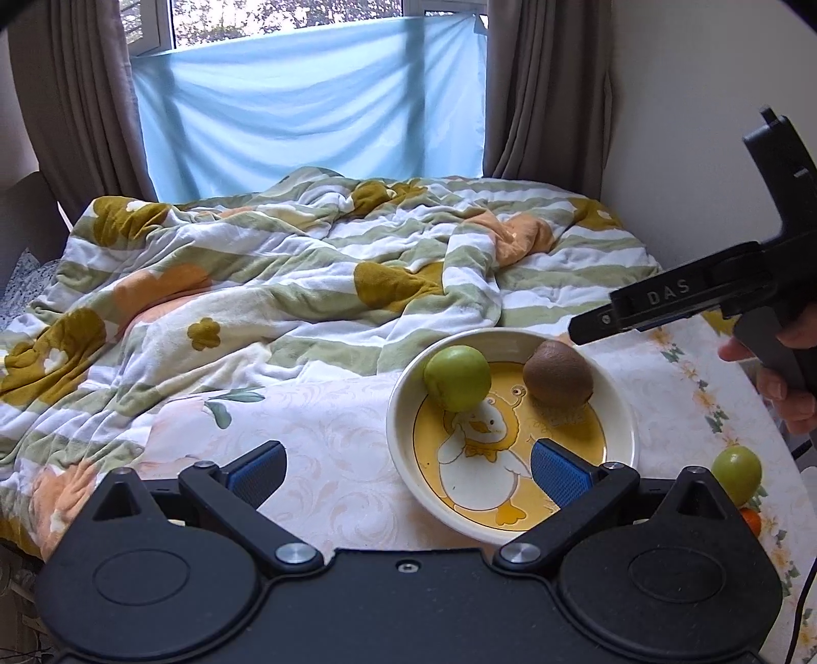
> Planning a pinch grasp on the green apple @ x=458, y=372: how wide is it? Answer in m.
~0.05 m
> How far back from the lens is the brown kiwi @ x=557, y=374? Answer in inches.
~12 in
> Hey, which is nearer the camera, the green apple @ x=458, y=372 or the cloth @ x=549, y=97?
the green apple
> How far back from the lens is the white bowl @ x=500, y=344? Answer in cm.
~34 cm
